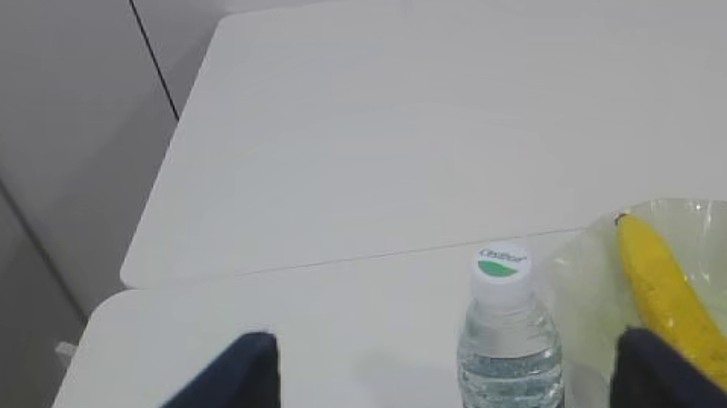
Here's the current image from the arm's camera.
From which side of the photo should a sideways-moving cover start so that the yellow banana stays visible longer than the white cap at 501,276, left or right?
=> left
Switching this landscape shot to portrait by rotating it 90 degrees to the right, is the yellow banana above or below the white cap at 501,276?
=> below
